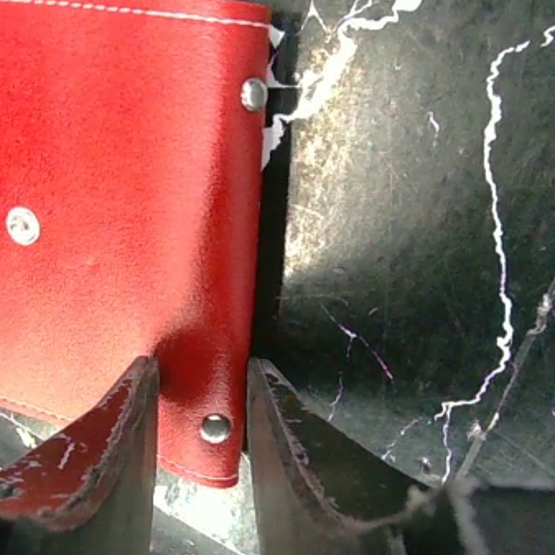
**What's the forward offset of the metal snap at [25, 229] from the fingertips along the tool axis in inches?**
About 1.1 in.

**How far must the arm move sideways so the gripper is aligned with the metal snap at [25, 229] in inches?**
Left by 1.7 in.

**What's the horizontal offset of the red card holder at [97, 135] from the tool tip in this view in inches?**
Left by 0.9 in.

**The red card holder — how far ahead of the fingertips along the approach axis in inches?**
About 1.2 in.

